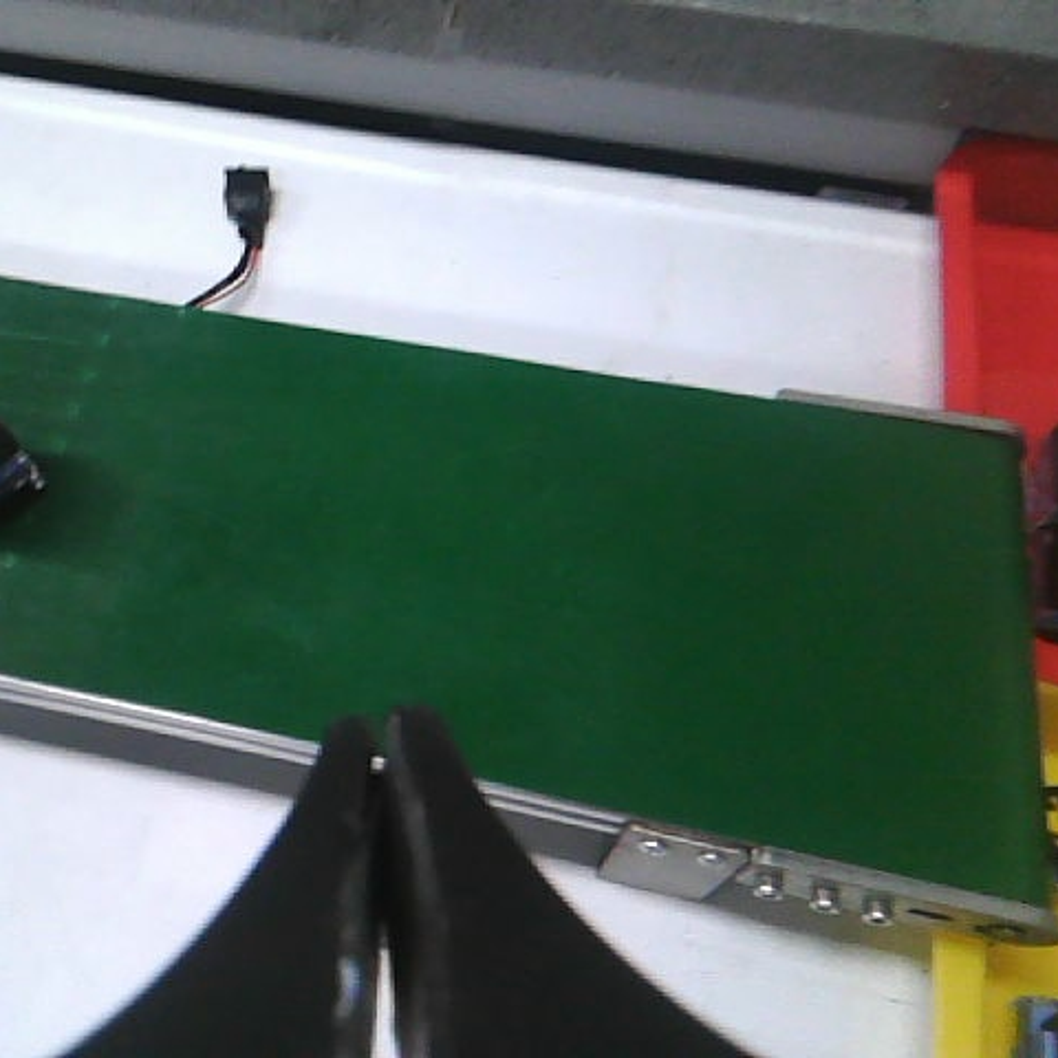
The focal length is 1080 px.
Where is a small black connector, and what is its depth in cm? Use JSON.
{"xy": [247, 186], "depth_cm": 48.7}
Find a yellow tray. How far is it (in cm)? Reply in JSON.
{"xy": [979, 979], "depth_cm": 30.6}
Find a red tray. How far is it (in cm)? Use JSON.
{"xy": [1012, 197], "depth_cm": 46.5}
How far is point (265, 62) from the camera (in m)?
0.515
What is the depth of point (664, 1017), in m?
0.063
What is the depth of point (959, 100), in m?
0.428
